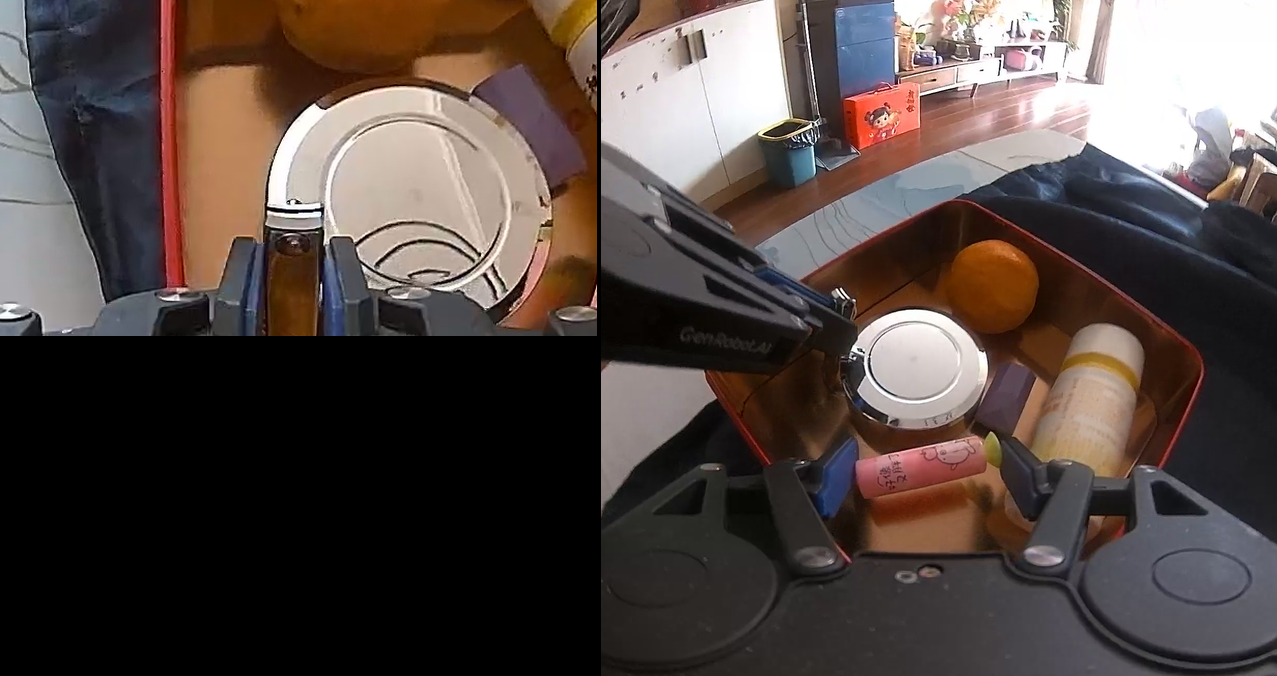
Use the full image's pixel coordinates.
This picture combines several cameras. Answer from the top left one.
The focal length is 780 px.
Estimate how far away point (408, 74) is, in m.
0.24
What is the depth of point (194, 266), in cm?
20.4
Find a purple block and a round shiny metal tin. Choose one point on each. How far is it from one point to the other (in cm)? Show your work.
Purple block: pixel (533, 122), depth ≈ 21.6 cm
Round shiny metal tin: pixel (413, 200), depth ≈ 19.3 cm
Gap across the image ≈ 4.3 cm
Depth gap = 21.6 - 19.3 = 2.3 cm
Total distance = √(gap across the image² + depth gap²) = √(4.3² + 2.3²) = 4.9 cm
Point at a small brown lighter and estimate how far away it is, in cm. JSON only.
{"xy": [295, 299], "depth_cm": 14.0}
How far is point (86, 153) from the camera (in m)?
0.22
